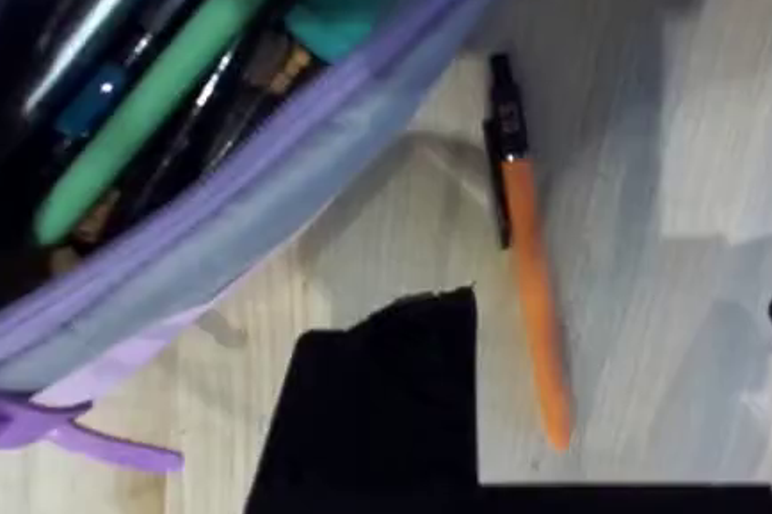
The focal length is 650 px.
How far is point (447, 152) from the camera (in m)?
0.219
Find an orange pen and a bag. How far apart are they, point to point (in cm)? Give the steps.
Orange pen: pixel (506, 132), depth ≈ 21.0 cm
Bag: pixel (11, 377), depth ≈ 13.4 cm
Offset in the image plane ≈ 12.5 cm
Depth offset = 21.0 - 13.4 = 7.6 cm
Total distance = √(offset in the image plane² + depth offset²) = √(12.5² + 7.6²) = 14.6 cm
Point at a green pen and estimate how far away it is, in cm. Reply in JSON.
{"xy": [217, 9], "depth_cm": 15.9}
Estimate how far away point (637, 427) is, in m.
0.254
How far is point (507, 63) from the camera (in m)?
0.207
